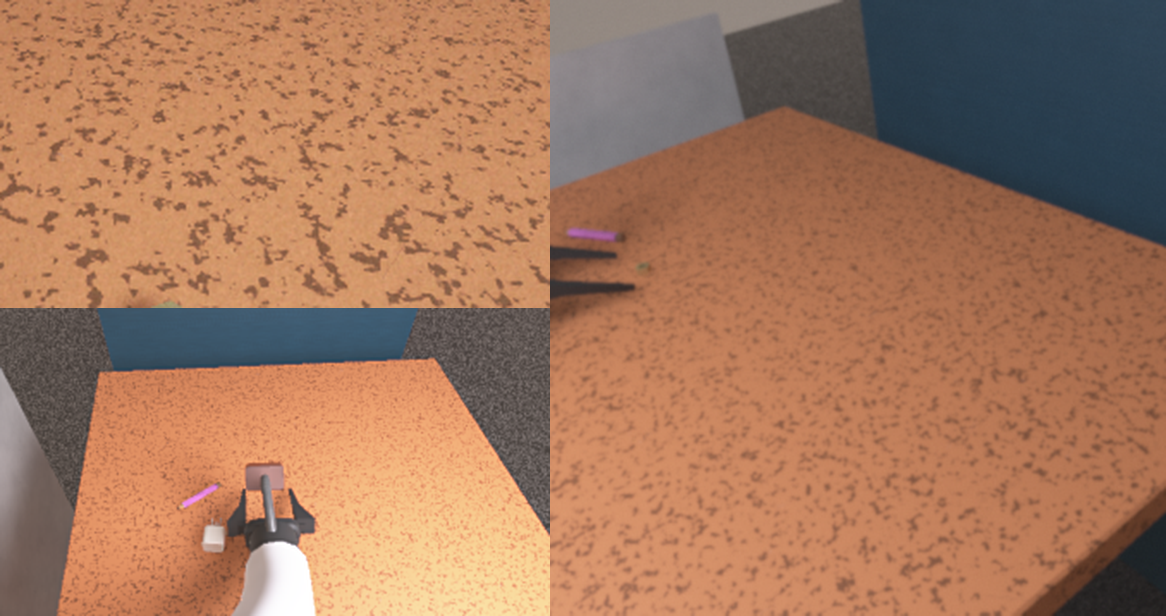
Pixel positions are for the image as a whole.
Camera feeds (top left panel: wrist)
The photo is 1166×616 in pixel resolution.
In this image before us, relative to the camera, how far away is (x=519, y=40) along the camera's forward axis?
288 millimetres

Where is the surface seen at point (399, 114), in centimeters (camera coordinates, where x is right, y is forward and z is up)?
(4.3, 21.7, 1.5)

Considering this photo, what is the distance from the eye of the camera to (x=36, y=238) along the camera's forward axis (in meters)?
0.14

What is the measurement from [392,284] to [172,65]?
11.6 centimetres

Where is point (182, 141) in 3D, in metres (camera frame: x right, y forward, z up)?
(-0.031, 0.179, 0.004)

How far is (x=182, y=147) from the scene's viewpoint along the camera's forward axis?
176 mm

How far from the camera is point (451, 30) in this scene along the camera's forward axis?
11.25 inches

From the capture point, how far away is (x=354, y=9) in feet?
0.94

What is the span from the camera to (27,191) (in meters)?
0.15

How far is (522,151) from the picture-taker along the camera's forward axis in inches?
8.37

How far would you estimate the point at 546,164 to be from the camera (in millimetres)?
209

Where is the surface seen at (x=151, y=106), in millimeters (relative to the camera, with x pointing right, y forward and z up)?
(-45, 190, 17)

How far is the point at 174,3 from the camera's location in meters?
0.26
